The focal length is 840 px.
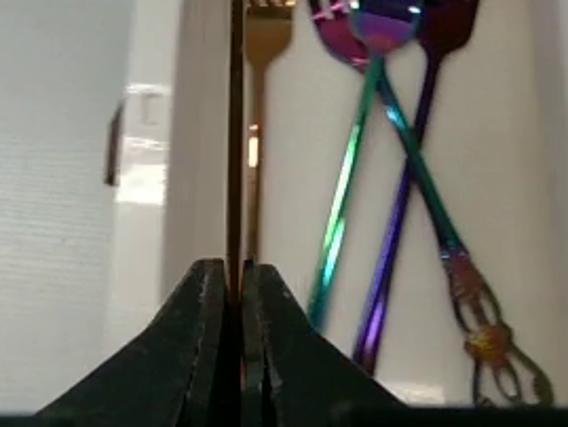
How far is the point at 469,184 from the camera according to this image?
0.29 metres

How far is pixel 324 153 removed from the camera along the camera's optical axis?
11.41 inches

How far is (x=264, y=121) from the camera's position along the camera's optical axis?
0.29 meters

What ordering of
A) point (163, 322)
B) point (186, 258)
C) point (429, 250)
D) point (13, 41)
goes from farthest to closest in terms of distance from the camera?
point (13, 41) → point (429, 250) → point (186, 258) → point (163, 322)

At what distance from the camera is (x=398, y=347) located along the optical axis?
27.5 cm

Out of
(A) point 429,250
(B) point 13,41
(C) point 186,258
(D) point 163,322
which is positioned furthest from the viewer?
(B) point 13,41

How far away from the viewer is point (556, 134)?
0.703 feet

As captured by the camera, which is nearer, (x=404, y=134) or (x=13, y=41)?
(x=404, y=134)

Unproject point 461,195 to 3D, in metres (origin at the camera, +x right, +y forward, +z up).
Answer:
(0.060, 0.286, 0.006)

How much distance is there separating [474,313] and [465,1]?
0.11 meters

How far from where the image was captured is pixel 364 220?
28.4cm

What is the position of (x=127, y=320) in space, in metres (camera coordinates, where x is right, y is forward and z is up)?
(-0.040, 0.212, -0.027)

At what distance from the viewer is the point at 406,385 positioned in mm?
272

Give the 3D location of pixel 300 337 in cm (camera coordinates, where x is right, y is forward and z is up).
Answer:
(0.2, 10.4, -1.5)

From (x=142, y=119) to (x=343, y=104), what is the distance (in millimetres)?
92

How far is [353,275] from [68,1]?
0.914 feet

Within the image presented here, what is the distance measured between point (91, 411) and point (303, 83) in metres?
0.23

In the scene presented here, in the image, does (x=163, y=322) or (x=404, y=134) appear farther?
(x=404, y=134)

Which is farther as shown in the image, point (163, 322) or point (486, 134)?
point (486, 134)

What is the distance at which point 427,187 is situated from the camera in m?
0.28

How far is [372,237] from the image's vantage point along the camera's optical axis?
282mm

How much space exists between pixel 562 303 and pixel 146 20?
134 millimetres

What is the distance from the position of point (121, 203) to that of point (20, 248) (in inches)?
9.26
